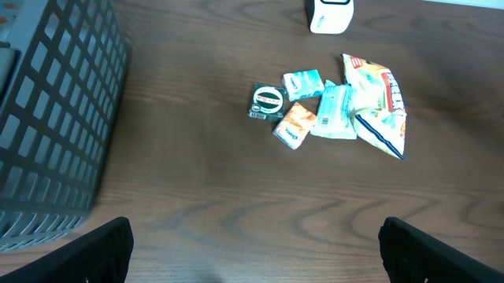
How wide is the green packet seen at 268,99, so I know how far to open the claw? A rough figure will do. 59 millimetres
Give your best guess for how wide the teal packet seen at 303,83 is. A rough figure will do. 73 millimetres
